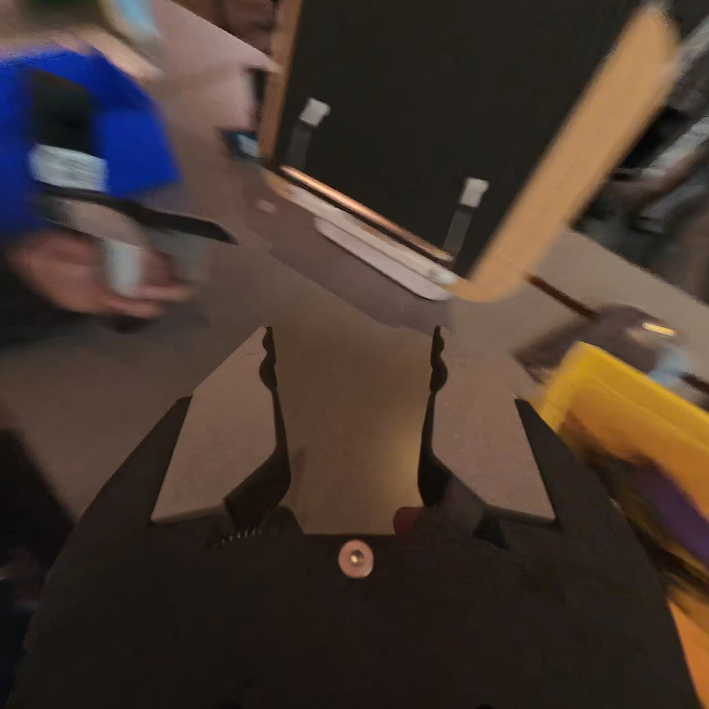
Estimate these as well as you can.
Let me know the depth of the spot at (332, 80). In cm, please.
About 30.5 cm.
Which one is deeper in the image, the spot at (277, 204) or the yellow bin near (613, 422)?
The spot at (277, 204).
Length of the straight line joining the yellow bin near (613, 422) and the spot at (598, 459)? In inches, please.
About 1.8 in.
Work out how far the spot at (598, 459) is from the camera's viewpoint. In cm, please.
About 31.4 cm.
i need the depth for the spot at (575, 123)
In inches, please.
About 9.5 in.
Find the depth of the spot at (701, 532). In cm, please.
About 22.4 cm.
